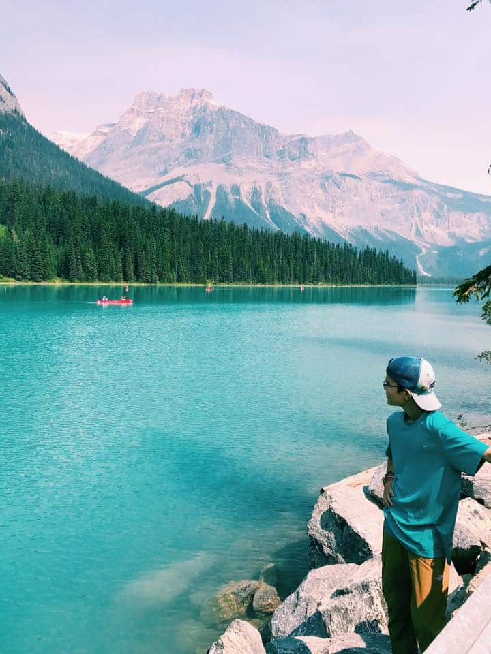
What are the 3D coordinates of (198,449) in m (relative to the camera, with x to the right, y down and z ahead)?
(-2.11, 5.56, 26.00)

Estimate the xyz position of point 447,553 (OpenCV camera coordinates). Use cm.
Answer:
(214, 240, 611)

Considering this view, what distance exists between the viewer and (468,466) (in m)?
5.63

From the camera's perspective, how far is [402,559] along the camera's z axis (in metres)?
6.33

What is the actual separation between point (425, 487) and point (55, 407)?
2917 centimetres

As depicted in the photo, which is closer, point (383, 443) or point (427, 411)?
point (427, 411)

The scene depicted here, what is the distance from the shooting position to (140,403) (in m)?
34.2

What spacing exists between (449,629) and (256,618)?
405 inches

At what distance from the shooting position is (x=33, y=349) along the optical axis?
52031 millimetres

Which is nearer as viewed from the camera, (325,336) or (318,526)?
(318,526)

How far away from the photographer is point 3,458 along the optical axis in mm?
23703

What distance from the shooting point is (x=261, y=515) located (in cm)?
1900

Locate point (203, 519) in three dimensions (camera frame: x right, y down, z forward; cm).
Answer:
(-136, 626, 1872)

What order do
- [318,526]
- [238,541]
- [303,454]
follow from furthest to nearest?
[303,454]
[238,541]
[318,526]

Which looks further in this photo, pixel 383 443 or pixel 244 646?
pixel 383 443

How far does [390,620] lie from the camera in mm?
6566

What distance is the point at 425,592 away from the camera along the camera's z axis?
6066 mm

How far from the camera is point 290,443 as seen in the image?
2706cm

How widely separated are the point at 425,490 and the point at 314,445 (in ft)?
68.4

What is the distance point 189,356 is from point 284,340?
1664 cm

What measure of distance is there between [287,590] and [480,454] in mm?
10373

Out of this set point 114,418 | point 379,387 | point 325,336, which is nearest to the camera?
point 114,418

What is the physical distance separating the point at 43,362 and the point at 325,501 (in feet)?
119
